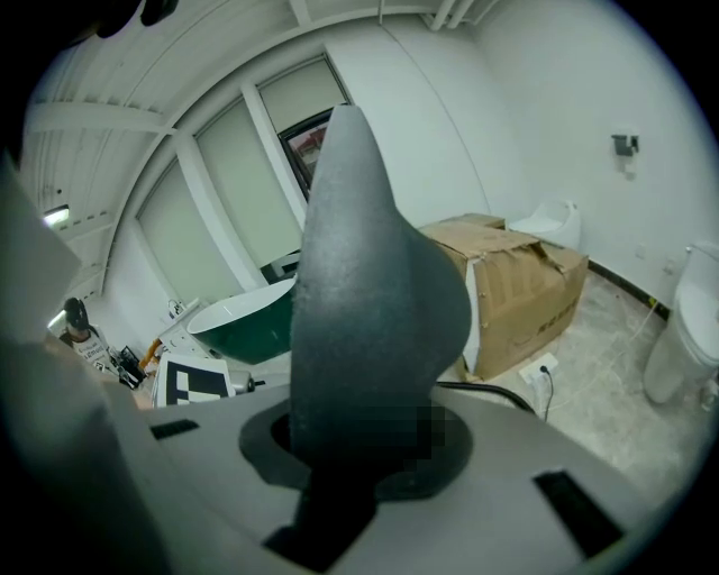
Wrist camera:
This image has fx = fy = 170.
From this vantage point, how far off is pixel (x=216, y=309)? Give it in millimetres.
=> 1561
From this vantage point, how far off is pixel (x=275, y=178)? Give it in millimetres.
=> 1369
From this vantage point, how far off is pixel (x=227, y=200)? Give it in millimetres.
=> 1428
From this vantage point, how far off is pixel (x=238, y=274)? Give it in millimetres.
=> 1666
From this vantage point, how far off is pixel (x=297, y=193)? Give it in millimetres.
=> 1376
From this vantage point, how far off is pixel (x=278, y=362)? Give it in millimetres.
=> 1389
